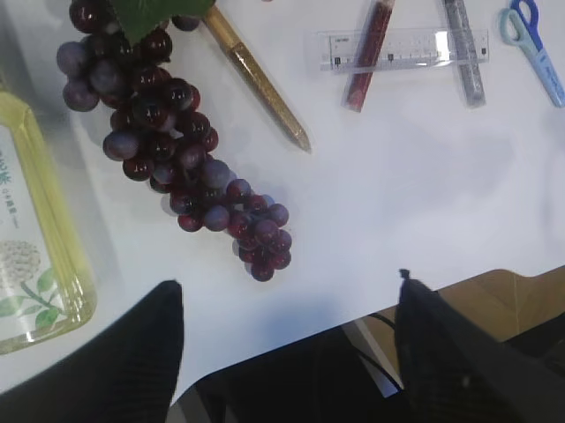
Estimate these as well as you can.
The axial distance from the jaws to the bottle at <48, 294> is 106 mm.
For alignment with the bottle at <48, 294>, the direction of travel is left.
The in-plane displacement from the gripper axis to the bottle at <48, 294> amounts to 134 mm left and 65 mm down.
